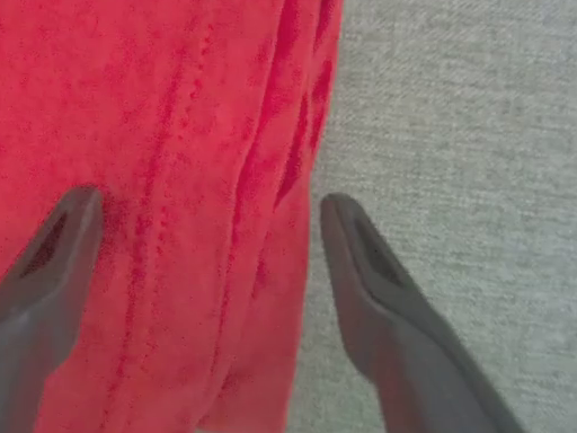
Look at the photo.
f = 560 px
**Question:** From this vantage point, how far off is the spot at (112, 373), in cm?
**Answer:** Around 10.7 cm.

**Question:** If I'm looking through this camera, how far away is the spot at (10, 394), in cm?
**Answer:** Around 6.5 cm.

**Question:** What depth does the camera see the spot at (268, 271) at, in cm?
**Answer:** Around 11.1 cm.

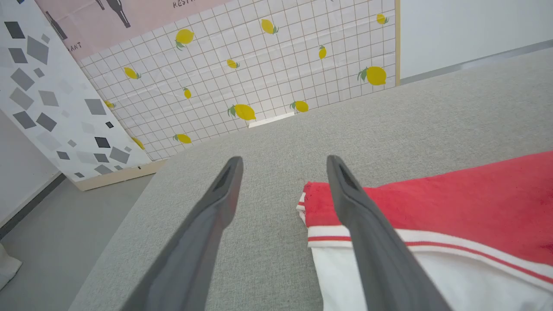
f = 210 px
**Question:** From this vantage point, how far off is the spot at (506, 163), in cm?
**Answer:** Around 19.7 cm.

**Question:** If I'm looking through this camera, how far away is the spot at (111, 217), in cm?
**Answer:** Around 97.3 cm.

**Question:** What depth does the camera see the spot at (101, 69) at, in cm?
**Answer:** Around 83.8 cm.

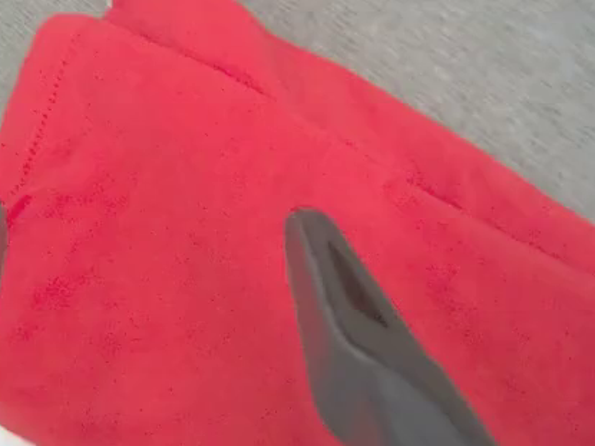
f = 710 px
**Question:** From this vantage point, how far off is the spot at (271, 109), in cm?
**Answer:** Around 19.5 cm.

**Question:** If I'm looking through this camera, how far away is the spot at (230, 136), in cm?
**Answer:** Around 19.5 cm.

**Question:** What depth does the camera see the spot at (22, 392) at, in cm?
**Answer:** Around 19.4 cm.

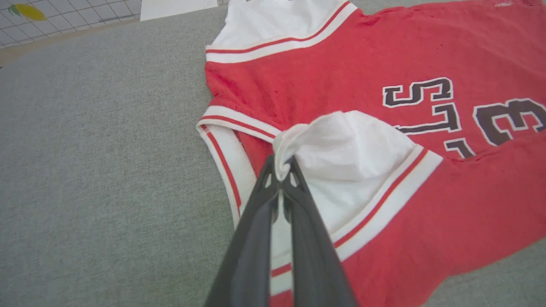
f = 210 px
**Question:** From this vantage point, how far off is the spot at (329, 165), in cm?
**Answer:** Around 12.0 cm.

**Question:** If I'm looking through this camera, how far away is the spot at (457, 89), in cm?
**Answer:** Around 17.8 cm.

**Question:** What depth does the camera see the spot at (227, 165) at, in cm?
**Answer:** Around 15.5 cm.

